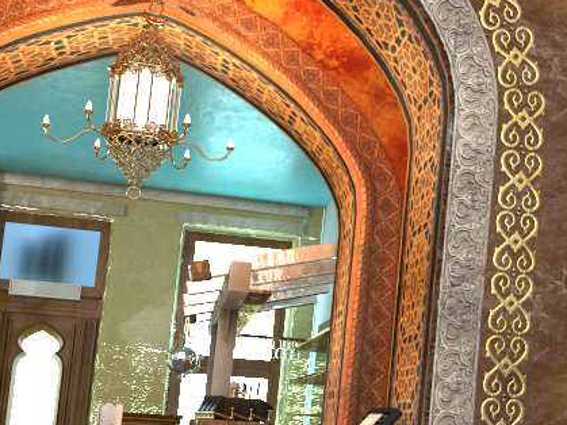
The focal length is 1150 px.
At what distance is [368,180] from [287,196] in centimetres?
736

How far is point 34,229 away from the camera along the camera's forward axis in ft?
56.3

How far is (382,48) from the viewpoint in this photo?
7269 mm

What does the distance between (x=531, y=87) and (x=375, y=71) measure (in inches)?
132

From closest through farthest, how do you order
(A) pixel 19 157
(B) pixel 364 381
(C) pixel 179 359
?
(B) pixel 364 381, (C) pixel 179 359, (A) pixel 19 157

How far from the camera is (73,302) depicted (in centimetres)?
1709

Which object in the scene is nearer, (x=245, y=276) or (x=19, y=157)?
(x=245, y=276)

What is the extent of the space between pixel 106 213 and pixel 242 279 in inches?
284

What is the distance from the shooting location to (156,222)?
676 inches

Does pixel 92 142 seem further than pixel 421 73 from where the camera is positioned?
Yes

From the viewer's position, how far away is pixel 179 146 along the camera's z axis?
14.5 meters

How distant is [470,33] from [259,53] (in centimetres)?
343

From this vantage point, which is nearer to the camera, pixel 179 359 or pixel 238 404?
pixel 238 404

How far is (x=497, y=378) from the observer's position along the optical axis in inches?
241

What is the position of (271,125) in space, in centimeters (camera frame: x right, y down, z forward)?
(-13, -93, 1296)

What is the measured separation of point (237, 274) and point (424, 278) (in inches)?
152

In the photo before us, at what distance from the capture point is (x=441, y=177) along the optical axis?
634 centimetres

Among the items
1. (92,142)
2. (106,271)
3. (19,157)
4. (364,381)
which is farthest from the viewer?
(106,271)

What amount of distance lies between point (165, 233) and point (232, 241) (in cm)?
93

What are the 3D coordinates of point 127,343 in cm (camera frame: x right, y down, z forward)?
(-210, 185, 1685)

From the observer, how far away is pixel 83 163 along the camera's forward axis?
15962mm

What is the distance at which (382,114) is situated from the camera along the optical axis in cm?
964

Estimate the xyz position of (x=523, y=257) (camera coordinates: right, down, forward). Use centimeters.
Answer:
(130, 24, 624)
